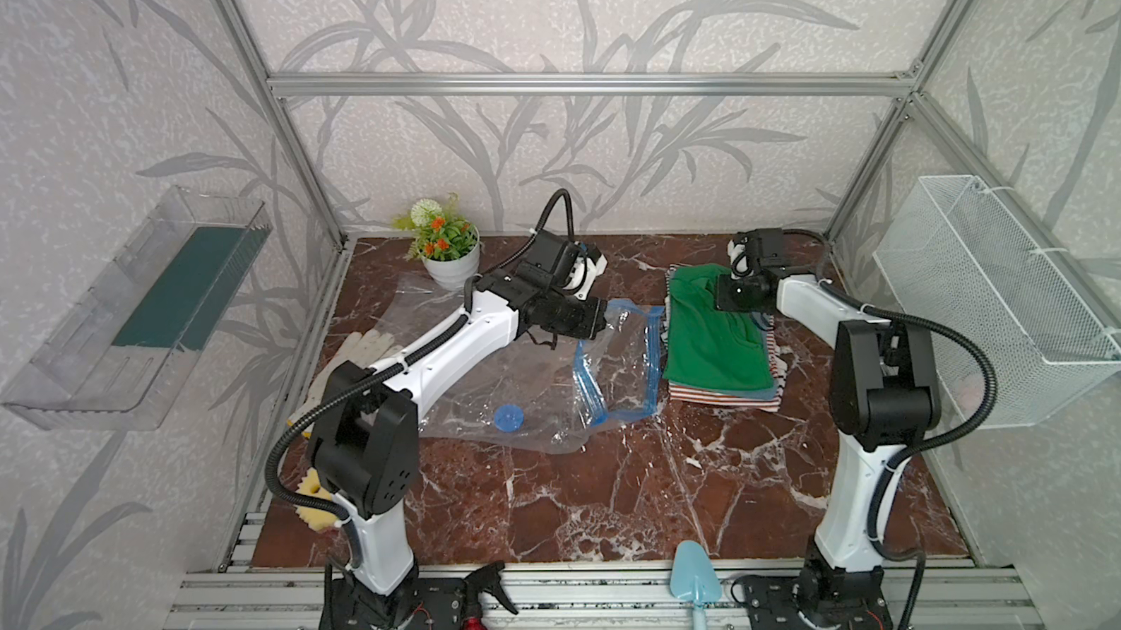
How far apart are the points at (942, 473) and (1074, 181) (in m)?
0.527
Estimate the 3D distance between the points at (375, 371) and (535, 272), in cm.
25.7
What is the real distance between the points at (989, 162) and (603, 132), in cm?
65.5
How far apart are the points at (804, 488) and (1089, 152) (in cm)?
61.5
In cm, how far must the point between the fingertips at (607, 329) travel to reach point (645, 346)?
13.6
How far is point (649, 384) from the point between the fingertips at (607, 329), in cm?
16.8
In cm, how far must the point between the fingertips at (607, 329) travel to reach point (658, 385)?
17.0
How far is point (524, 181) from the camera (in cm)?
116.3
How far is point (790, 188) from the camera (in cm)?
118.2
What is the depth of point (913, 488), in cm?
86.4
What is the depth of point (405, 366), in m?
0.502
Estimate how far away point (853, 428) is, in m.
0.560
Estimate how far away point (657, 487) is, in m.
0.865
